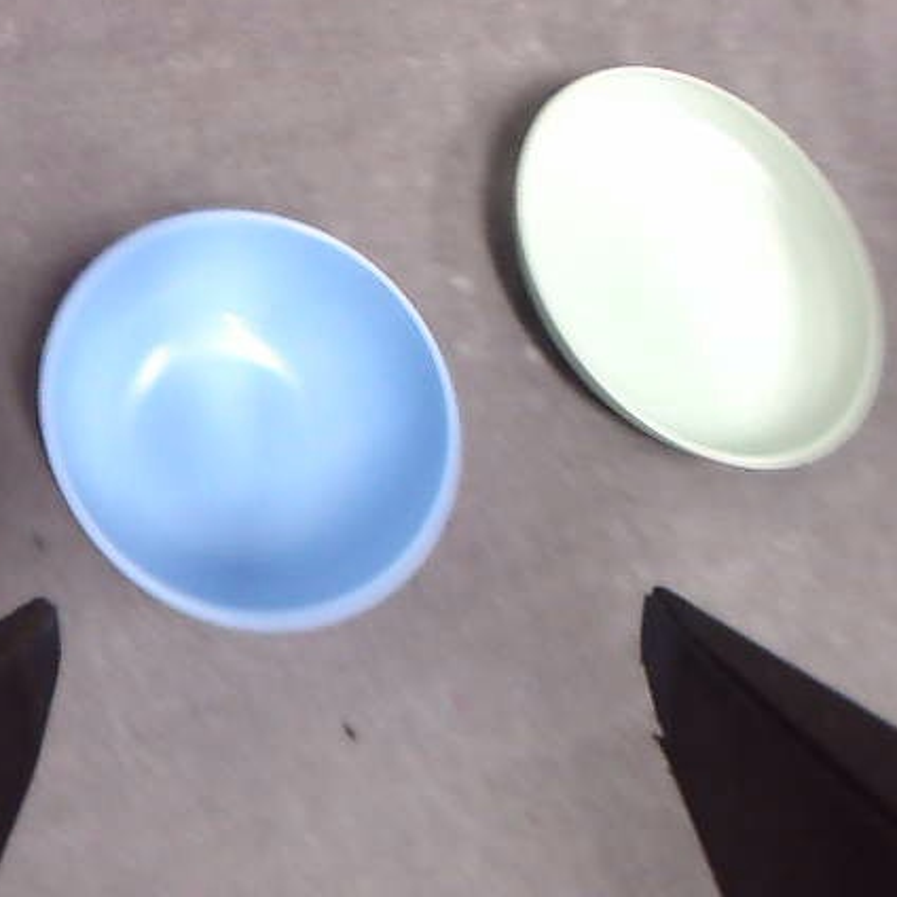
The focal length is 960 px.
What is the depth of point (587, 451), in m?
0.414
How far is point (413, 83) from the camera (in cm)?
44.7
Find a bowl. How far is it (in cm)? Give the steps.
Position in the image: (250, 417)
Edge pixels: (39, 420), (458, 420)
Size in pixels = 458 - 39 = 419 px
Physical size: about 14.0 cm
Depth = focal length * physical size / size in pixels = 960 * 14.0 / 419 = 32.1 cm
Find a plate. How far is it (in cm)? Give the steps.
Position in the image: (699, 263)
Edge pixels: (555, 93), (836, 445)
Size in pixels = sqrt((836 - 555)^2 + (445 - 93)^2) = 450 px
Physical size: about 20.4 cm
Depth = focal length * physical size / size in pixels = 960 * 20.4 / 450 = 43.5 cm
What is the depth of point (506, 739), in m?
0.356
